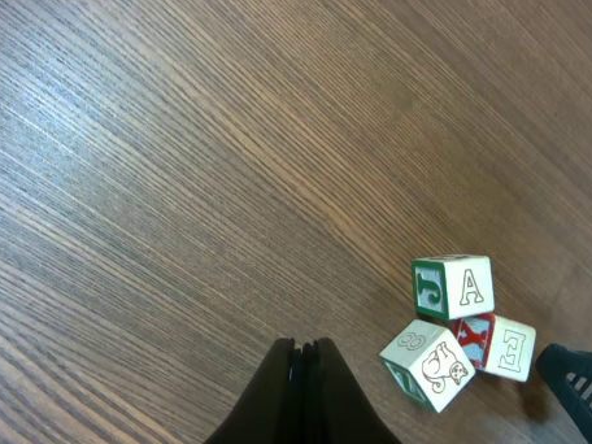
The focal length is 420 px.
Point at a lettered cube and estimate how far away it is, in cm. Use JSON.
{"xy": [453, 277], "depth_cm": 21.5}
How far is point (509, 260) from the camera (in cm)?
26.8
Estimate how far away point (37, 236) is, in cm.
17.8
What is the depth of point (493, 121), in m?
0.272
